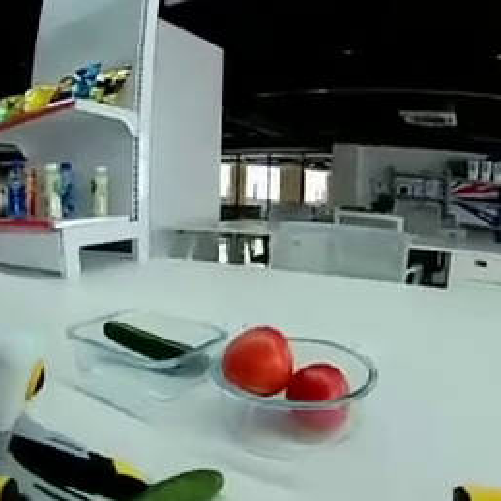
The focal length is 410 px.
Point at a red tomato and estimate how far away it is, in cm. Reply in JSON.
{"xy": [260, 354], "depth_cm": 38.9}
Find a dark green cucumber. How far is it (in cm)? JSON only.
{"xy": [153, 345], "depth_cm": 53.4}
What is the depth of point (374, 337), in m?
0.68
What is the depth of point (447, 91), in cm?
426.7
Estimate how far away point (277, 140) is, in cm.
654.0
